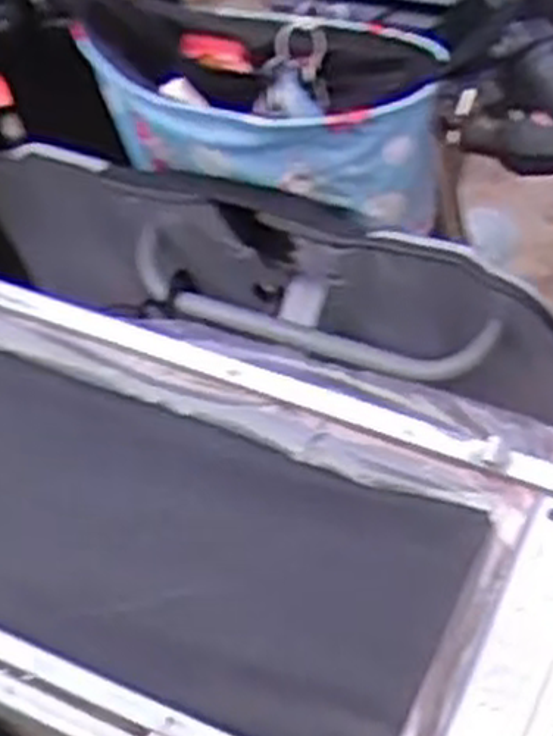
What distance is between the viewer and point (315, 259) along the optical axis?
3.145 ft

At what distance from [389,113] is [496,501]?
29.4 centimetres

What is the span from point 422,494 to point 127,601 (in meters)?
0.259

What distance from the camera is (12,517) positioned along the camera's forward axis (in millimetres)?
966

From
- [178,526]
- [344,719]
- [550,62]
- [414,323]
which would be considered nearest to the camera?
[550,62]

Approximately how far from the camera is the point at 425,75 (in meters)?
0.851

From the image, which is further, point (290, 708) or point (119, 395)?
point (119, 395)

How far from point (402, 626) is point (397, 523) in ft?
0.263

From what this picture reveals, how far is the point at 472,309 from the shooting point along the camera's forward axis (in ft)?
3.317

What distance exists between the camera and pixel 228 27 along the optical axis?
95.7 centimetres

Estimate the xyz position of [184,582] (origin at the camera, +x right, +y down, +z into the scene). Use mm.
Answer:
(-75, 174, 908)

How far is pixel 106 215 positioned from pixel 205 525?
0.383m

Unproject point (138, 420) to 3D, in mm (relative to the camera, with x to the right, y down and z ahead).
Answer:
(-116, 45, 963)

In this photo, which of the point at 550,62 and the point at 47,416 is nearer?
the point at 550,62

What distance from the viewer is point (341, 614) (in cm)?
86.7

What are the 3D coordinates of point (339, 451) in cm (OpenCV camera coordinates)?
(5.0, 6.7, 89.4)

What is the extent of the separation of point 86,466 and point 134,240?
31.3cm

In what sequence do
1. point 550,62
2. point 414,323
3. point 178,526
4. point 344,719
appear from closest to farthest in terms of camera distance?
point 550,62 < point 344,719 < point 178,526 < point 414,323

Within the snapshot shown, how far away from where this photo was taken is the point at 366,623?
0.859 metres

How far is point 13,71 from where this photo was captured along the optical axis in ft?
4.369

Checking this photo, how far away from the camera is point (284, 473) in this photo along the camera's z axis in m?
0.902

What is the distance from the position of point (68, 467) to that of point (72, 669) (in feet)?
0.578

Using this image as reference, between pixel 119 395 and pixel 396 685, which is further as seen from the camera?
pixel 119 395
